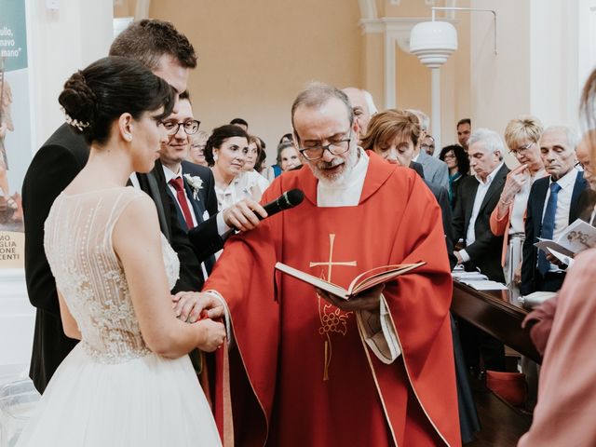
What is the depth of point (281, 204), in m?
2.784
